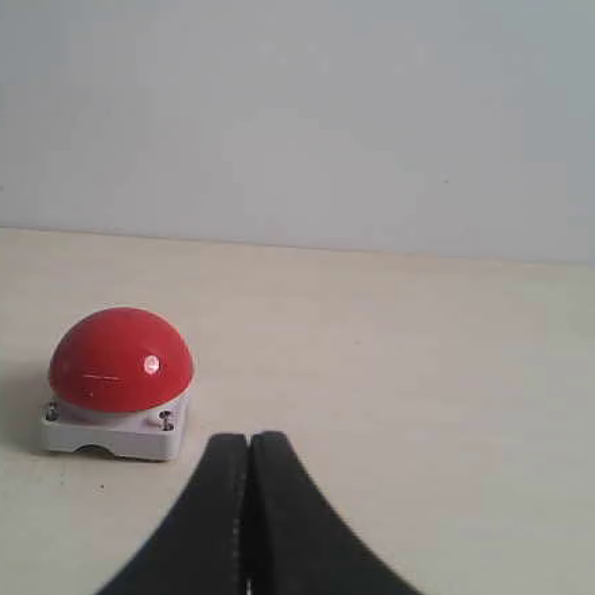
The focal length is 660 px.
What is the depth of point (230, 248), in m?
0.71
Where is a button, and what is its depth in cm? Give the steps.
Position in the image: (121, 378)
Opposite edges: (109, 452), (130, 307)
Size in pixels = √((130 - 109)² + (452 - 307)²) = 147 px
Physical size ≈ 9.1 cm
Depth = focal length × physical size / size in pixels = 660 × 9.1 / 147 = 40.9 cm
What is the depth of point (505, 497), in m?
0.40
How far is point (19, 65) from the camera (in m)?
0.66
